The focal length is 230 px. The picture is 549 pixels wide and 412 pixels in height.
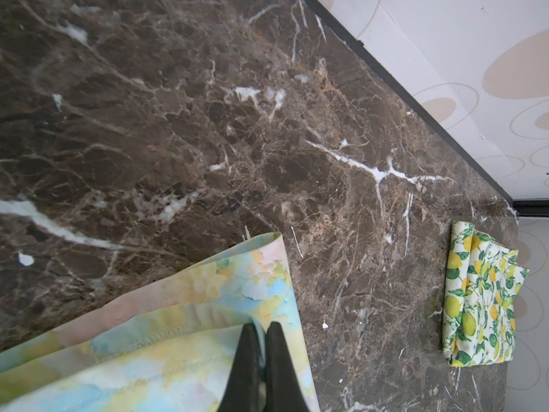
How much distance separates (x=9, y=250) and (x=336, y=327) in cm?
22.8

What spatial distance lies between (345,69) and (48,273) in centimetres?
25.9

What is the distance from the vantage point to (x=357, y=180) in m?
0.232

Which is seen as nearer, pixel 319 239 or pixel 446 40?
pixel 319 239

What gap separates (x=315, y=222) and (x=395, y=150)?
0.140 metres

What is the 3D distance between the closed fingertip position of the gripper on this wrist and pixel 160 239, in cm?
7.9

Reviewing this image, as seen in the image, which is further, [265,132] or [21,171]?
[265,132]

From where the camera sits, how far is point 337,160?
0.217 metres

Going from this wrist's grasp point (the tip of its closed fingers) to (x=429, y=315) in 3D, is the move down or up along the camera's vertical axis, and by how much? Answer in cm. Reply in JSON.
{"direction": "down", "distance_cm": 8.2}

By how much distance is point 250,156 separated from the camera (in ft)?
0.544

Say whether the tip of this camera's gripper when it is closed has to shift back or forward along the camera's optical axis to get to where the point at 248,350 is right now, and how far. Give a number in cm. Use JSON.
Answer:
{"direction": "back", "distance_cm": 1.7}

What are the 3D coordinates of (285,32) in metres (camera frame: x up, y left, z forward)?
(0.128, -0.008, 0.184)

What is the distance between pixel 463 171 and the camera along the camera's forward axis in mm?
372

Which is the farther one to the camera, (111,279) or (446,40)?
(446,40)

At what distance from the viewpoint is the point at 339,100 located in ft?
0.716

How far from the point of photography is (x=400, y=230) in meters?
0.275

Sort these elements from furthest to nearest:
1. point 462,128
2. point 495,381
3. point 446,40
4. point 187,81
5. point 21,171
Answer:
point 495,381, point 462,128, point 446,40, point 187,81, point 21,171

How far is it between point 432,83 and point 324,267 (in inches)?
10.66

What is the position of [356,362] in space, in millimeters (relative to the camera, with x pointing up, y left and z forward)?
(-143, -79, 232)

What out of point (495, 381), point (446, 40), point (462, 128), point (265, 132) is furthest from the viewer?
point (495, 381)

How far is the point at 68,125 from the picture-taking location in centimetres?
10.9

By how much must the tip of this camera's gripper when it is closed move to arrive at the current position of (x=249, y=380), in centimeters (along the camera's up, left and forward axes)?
(0.4, 0.1, -2.8)

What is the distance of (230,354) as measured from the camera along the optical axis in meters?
0.142

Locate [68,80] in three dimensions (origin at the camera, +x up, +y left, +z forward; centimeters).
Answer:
(5.8, 10.3, 10.9)

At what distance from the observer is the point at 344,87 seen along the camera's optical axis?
0.221 m

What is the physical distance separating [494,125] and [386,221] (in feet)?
0.857

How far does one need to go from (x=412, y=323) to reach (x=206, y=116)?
1.034ft
